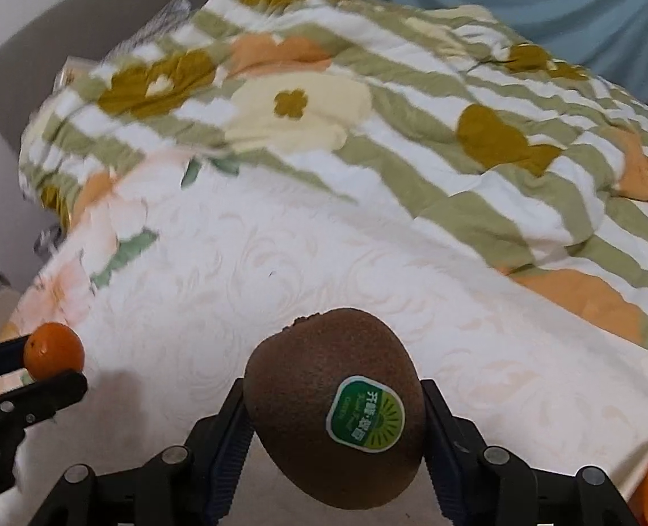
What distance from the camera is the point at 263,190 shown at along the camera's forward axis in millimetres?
264

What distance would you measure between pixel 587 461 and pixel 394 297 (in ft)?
0.512

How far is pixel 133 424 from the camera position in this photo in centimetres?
17.7

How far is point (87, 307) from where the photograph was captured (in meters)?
0.229

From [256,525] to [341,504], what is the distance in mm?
93

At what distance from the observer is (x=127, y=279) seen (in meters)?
0.236

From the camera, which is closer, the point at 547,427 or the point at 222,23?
the point at 547,427

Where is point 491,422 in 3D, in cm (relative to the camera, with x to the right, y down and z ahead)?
(8.9, 8.2, 15.5)

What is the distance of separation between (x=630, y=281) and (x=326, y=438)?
51.8 centimetres

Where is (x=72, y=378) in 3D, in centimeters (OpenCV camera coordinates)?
(-12.0, 5.0, 12.7)

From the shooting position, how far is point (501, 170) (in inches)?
16.96

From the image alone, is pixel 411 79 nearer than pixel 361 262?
No

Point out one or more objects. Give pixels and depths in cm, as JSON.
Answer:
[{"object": "green sticker", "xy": [365, 414], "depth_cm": 8.1}, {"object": "kiwi", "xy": [335, 427], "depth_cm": 8.0}]

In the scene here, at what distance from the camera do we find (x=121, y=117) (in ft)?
2.326

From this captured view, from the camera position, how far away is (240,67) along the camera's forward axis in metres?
0.715

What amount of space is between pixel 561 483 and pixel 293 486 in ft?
0.445

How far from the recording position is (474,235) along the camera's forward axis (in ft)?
1.223

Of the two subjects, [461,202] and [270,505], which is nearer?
[270,505]
